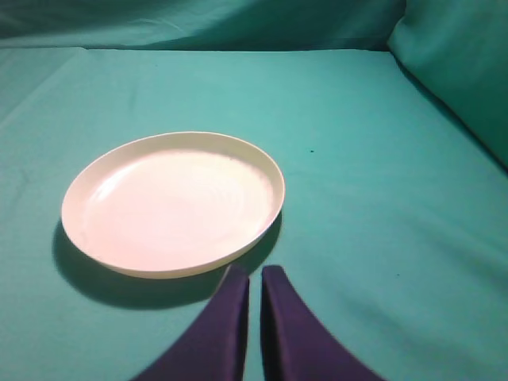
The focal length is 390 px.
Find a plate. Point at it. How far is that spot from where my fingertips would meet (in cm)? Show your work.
Where the fingertips would meet: at (252, 257), depth: about 12.1 cm
Plate: at (171, 203), depth: about 34.9 cm
Ahead = object depth - fingertip depth = 34.9 - 12.1 = 22.8 cm
Right of the fingertips: about -7.5 cm
Down from the fingertips: about -0.1 cm
Distance = sqrt(ahead^2 + right^2 + down^2) = sqrt(22.8^2 + (-7.5)^2 + (-0.1)^2) = 24.0 cm
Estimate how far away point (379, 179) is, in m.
0.381
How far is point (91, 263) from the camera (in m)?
0.297
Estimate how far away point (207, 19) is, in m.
0.660
